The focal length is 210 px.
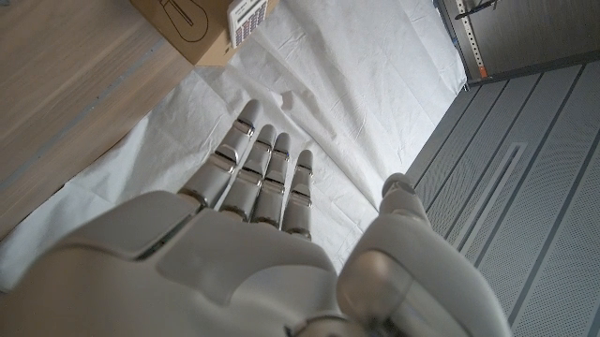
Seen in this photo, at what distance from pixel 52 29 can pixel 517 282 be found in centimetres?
164.6

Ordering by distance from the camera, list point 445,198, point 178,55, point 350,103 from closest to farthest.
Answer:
point 178,55, point 350,103, point 445,198

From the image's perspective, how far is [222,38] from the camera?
240 millimetres

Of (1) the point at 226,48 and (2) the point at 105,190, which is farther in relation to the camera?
(2) the point at 105,190

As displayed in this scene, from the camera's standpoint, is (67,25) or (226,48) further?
(226,48)

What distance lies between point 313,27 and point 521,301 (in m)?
1.436

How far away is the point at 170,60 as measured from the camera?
0.425m

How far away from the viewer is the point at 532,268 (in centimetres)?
101.0

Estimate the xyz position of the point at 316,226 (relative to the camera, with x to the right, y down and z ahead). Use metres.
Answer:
(0.079, 0.189, 0.809)

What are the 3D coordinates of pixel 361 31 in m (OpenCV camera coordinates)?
(0.249, -0.501, 0.791)

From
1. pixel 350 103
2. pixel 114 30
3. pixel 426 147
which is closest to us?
pixel 114 30

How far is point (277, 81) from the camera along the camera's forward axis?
69.6 cm

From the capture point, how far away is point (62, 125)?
30.2cm

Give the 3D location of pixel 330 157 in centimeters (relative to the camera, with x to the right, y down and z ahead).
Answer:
(13.3, -5.7, 80.2)

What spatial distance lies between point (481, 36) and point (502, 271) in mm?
1652

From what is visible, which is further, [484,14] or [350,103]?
[484,14]

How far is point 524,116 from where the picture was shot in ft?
4.888

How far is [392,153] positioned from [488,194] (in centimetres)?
90.4

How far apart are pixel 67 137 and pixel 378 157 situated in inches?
35.80

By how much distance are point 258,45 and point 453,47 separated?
3.123 feet

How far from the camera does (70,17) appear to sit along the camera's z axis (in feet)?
0.618

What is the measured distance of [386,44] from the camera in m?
0.844

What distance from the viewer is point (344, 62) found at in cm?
76.4
